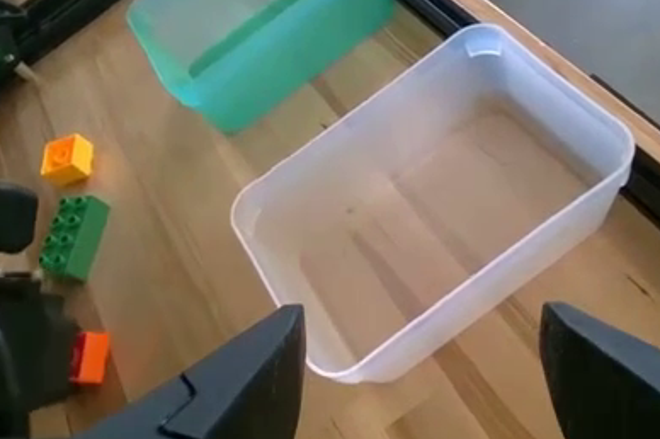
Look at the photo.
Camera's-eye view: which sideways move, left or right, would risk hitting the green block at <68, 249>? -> left
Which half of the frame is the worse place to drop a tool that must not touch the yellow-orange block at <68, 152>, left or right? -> left
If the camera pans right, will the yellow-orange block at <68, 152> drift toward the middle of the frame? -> no
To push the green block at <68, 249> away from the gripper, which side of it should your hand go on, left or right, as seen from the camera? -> right
